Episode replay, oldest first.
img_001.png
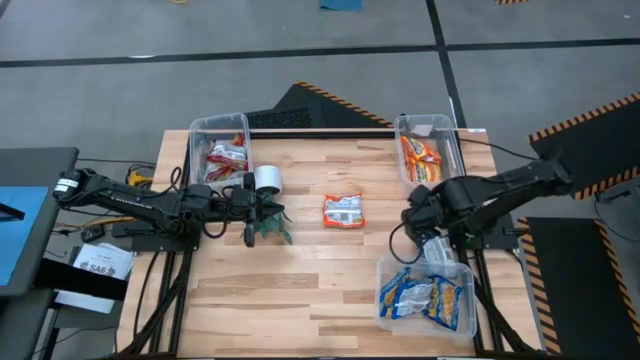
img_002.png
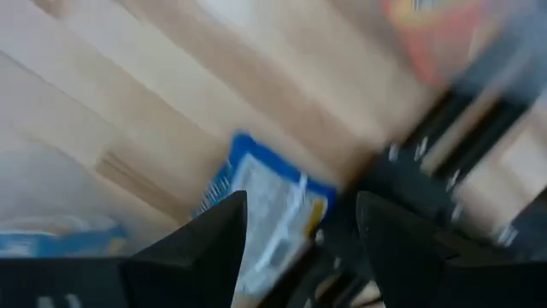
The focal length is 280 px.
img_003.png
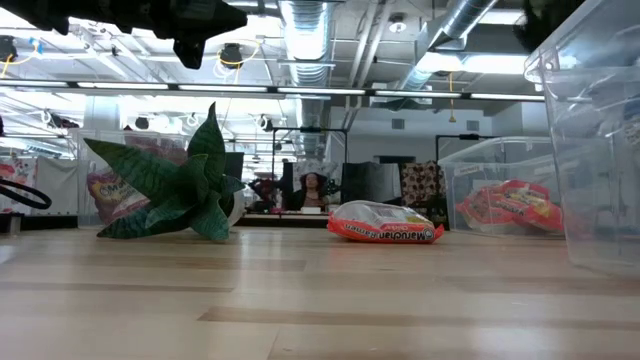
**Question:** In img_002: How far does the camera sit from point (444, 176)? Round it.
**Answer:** approx. 9 in

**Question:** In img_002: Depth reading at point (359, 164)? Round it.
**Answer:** approx. 10 in

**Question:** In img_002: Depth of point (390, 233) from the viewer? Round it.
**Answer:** approx. 3 in

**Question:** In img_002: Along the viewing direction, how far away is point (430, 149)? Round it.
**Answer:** approx. 9 in

